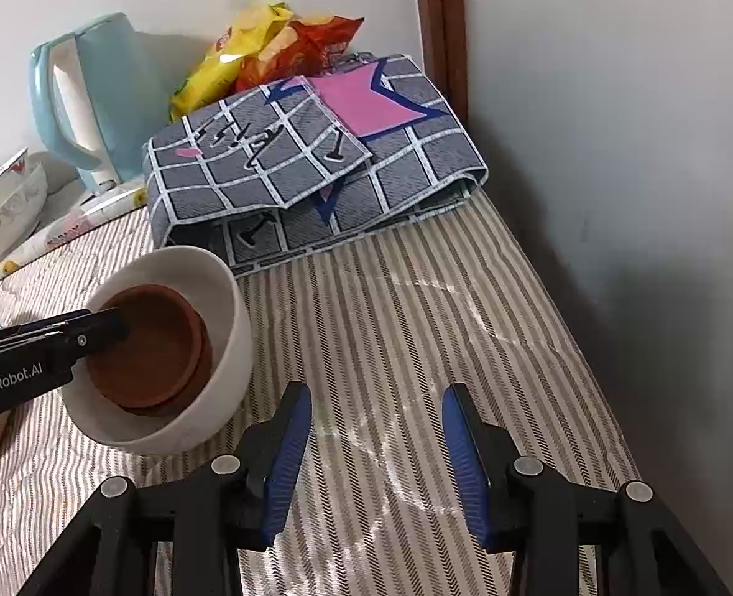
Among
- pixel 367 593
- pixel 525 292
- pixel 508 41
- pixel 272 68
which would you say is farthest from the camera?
pixel 508 41

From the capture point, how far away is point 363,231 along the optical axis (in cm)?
27.3

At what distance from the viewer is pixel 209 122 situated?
0.29m

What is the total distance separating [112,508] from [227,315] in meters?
0.14

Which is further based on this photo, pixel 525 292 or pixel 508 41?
pixel 508 41

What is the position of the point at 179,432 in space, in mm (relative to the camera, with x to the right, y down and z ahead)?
(-82, 58, 146)

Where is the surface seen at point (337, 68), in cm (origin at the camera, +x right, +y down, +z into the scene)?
(-2.8, -21.8, 31.7)

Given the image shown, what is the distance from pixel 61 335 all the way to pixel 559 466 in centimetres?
22.6

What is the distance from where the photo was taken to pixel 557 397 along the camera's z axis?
18.3 centimetres

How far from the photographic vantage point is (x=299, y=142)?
0.948ft

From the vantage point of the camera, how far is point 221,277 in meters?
0.20

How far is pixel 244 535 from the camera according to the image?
0.06m

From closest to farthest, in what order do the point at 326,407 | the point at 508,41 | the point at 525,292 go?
1. the point at 326,407
2. the point at 525,292
3. the point at 508,41

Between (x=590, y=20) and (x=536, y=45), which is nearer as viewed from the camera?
(x=590, y=20)

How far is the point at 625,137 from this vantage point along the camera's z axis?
0.23m

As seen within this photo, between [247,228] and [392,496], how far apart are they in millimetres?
205

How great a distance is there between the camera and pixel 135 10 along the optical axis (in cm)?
32.6

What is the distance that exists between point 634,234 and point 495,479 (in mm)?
286

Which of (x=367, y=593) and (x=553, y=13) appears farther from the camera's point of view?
(x=553, y=13)

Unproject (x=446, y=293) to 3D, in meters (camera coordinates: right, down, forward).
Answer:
(0.050, -0.002, 0.236)

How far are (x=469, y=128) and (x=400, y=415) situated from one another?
0.48 meters

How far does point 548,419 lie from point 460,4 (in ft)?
1.61

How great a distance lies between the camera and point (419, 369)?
207 mm
